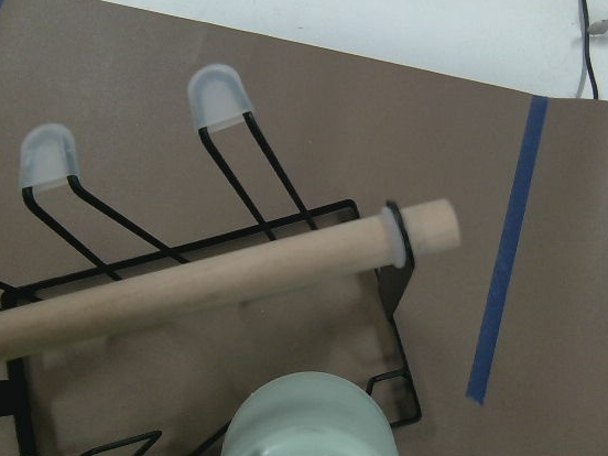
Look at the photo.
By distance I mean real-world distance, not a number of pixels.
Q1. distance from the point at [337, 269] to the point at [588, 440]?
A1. about 22.5 cm

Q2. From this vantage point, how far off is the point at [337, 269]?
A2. about 14.0 cm

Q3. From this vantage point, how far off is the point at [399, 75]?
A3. about 34.3 cm

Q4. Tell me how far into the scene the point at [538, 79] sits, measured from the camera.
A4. about 42.8 cm

